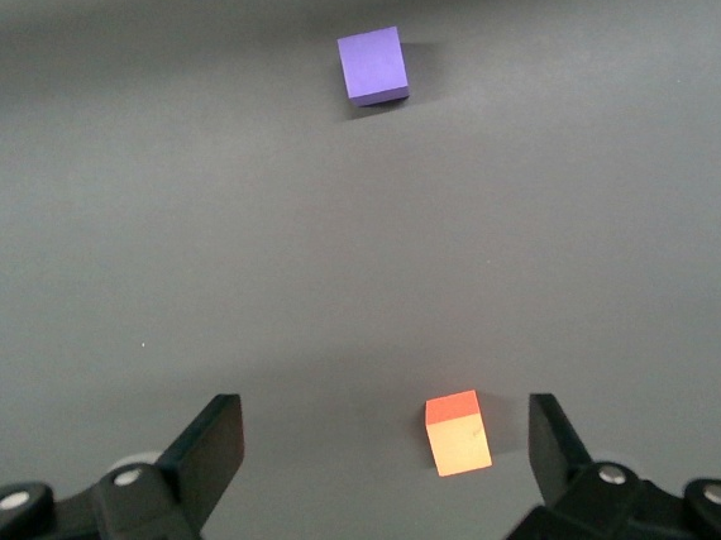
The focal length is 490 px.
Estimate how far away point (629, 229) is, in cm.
56.2
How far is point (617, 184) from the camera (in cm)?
55.6
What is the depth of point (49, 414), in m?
0.61
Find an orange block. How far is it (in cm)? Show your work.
Location: (457, 433)
Opposite edges: (447, 396), (465, 471)
Span in pixels = √((465 − 447)² + (471 − 396)²) = 77 px
Actual span ≈ 8.3 cm
Depth = focal length × actual span ÷ span in pixels = 490 × 8.3 ÷ 77 = 52.8 cm
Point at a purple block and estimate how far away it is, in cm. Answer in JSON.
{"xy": [375, 65], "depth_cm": 50.0}
